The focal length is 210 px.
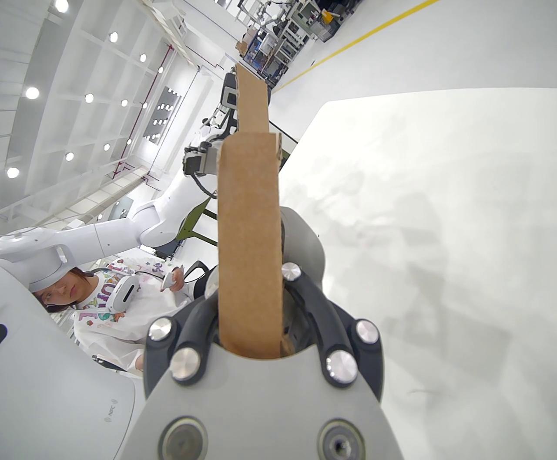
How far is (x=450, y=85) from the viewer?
93.5 centimetres

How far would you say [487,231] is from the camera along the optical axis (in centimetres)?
17.1

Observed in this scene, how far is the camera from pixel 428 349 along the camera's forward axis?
173 millimetres

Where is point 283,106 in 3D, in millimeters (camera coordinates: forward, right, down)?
(3162, 162, -1724)

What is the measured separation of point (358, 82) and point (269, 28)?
3353 mm

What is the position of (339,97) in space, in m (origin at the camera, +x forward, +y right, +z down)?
(1.785, 0.586, -1.060)

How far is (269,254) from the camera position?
0.250ft

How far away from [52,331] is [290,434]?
520 mm

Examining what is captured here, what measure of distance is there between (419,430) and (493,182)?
9.06 inches

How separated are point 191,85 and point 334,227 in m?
6.301

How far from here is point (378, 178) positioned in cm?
31.5

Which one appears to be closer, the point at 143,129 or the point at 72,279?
the point at 72,279

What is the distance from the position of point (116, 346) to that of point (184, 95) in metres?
6.046

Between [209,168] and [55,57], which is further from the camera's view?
[55,57]

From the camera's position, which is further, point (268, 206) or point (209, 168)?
point (209, 168)

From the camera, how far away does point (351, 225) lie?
0.326 m

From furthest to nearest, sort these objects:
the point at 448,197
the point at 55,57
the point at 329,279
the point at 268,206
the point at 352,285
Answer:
the point at 55,57 > the point at 329,279 > the point at 352,285 > the point at 448,197 > the point at 268,206

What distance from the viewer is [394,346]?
0.199 m

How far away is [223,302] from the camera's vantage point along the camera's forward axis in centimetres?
7.5

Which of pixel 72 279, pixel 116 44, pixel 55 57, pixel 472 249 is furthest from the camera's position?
pixel 116 44

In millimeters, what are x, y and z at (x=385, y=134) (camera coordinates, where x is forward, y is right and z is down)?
(341, 191, -141)

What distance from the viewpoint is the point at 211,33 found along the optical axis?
4.074 meters

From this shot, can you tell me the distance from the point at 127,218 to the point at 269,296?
23.74 inches
